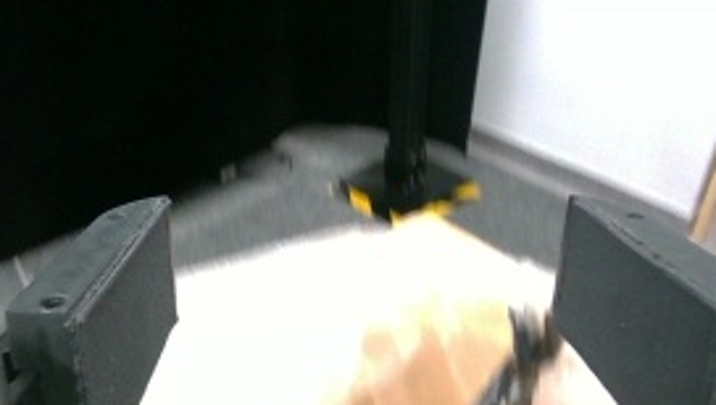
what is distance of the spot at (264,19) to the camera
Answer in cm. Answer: 138
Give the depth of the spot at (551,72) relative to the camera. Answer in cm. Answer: 161
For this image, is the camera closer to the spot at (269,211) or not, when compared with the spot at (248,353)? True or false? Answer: false
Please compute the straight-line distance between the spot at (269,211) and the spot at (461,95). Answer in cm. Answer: 61
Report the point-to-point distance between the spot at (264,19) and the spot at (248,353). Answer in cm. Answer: 106
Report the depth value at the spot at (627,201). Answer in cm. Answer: 160
